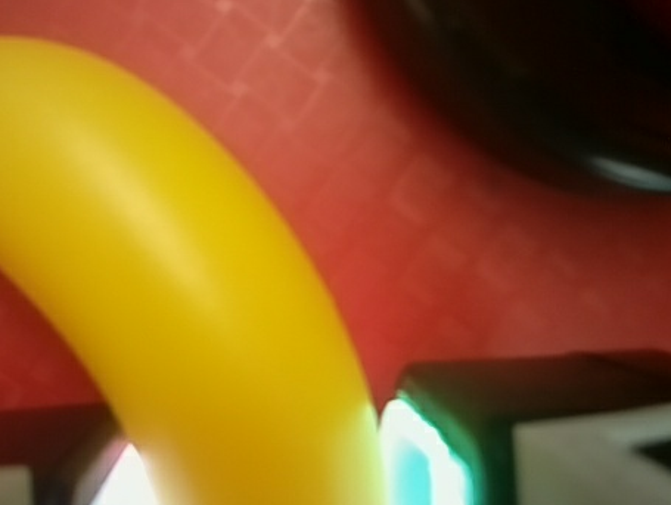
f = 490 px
depth of the spot at (x=348, y=197) (millimetres): 84
depth of the spot at (x=344, y=117) (millimetres): 84
depth of the spot at (x=303, y=19) (millimetres): 84
depth of the spot at (x=279, y=43) (millimetres): 83
depth of the spot at (x=510, y=238) (millimetres): 89
depth of the spot at (x=249, y=6) (millimetres): 82
